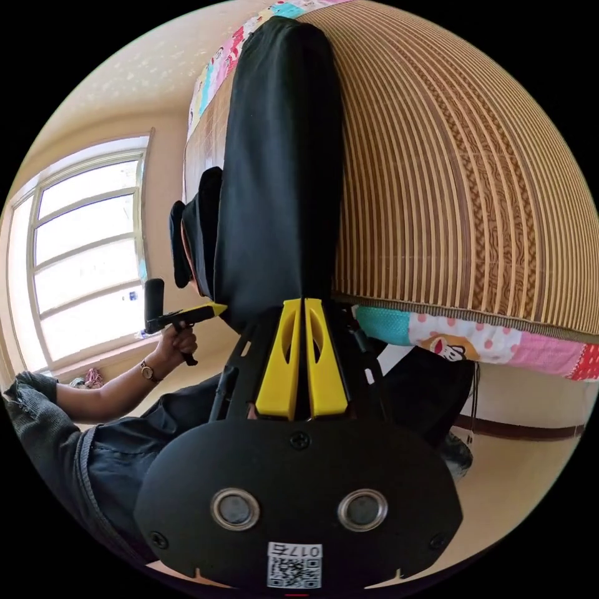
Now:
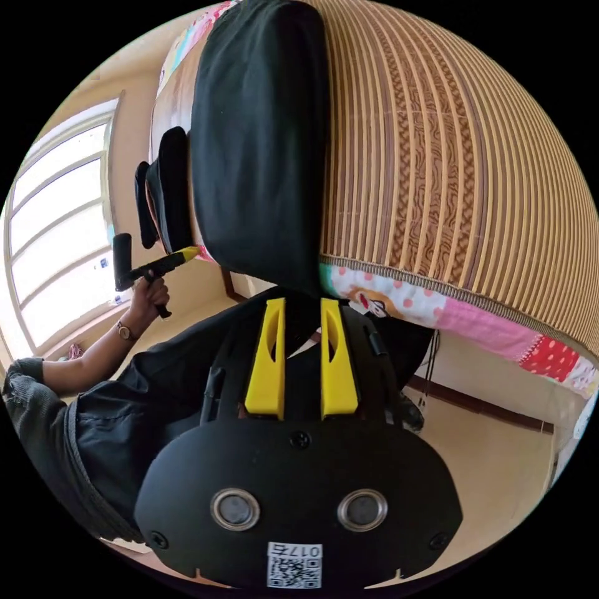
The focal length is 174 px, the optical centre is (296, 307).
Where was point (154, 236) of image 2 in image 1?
[188, 275]
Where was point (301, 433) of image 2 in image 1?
on the gripper
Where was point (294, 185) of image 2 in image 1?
moved
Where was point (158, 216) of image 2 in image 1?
[194, 257]
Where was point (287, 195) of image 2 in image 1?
moved
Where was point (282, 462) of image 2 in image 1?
on the gripper
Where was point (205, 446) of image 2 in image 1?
on the gripper
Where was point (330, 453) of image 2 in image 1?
on the gripper
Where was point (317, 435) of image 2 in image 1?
on the gripper
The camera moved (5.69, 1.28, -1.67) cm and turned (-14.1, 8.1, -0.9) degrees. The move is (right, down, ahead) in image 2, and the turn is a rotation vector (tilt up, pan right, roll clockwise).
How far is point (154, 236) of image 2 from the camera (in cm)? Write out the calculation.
In image 1: (188, 275)
Lens distortion: too large to triangulate
Estimated depth ≈ 62.3 cm
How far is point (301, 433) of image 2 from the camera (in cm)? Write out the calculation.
In image 1: it moves with the camera, so can't triangulate
Estimated depth ≈ 4.7 cm
